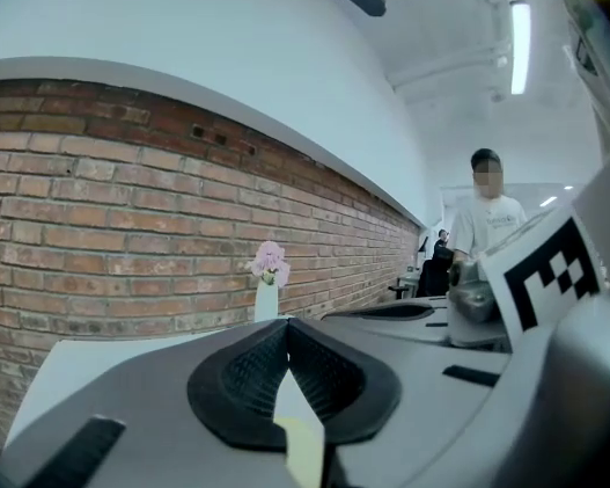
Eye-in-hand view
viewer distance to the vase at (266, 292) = 20.3 in
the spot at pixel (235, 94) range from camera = 13.8 in
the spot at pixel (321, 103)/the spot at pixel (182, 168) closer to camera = The spot at pixel (182, 168)
